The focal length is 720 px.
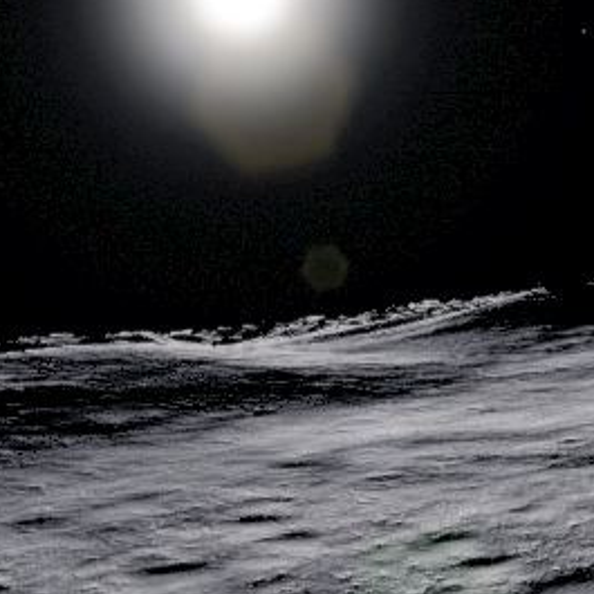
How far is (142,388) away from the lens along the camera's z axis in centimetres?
2484

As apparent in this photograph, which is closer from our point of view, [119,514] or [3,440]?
[119,514]

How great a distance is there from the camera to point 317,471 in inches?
516

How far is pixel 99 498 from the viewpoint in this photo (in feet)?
42.8

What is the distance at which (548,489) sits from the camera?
9836mm

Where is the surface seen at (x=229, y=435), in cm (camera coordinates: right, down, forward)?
(-161, 352, 1768)

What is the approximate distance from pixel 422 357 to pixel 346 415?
36.8ft

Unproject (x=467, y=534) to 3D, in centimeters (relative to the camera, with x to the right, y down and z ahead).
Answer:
(209, 293, 844)

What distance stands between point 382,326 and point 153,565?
4827 centimetres

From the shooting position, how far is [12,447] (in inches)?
735

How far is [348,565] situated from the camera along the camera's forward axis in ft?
26.2

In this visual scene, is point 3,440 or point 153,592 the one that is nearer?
point 153,592

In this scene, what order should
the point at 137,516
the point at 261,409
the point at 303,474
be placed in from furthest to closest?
the point at 261,409, the point at 303,474, the point at 137,516

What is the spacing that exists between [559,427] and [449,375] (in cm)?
973

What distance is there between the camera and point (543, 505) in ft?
30.0

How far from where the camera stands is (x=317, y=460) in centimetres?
1401

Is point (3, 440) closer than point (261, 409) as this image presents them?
Yes

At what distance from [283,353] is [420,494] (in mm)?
24537

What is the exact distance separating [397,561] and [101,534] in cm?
503

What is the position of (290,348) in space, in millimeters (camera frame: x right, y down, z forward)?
(-259, 3104, 40353)

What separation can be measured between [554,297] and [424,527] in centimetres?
3566

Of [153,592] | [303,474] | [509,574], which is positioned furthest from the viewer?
[303,474]

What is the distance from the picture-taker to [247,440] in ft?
55.3
